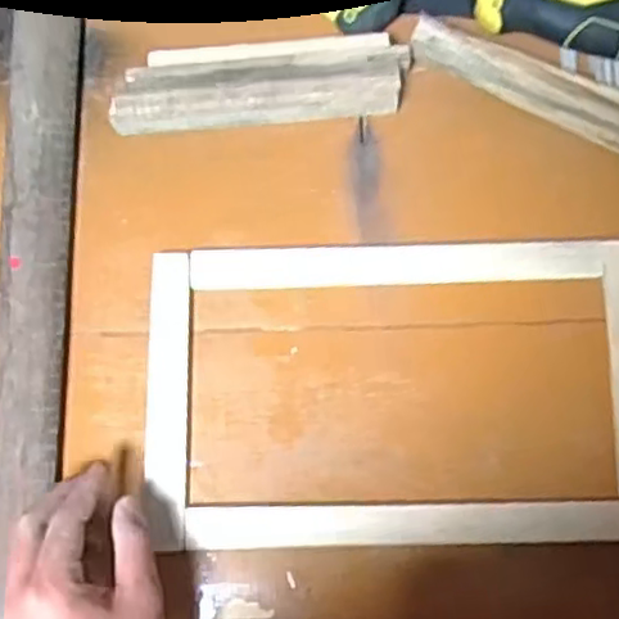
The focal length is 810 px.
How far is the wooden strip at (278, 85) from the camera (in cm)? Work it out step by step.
Opposite edges: (109, 105), (404, 79)
True span ≈ 21.8 cm
Apparent span = √((404 − 109)² + (105 − 79)²) = 296 px
Depth = focal length × true span ÷ apparent span = 810 × 21.8 ÷ 296 = 59.7 cm
